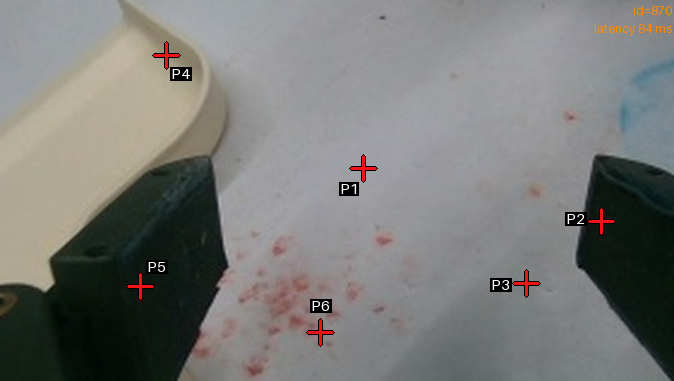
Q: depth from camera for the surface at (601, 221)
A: 9.4 centimeters
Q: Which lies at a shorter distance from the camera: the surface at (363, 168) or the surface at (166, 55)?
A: the surface at (363, 168)
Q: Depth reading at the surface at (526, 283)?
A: 13.3 centimeters
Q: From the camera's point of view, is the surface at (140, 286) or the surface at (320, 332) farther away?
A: the surface at (320, 332)
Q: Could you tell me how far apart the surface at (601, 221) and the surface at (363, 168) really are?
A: 8.5 centimeters
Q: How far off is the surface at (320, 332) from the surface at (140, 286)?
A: 7.3 centimeters
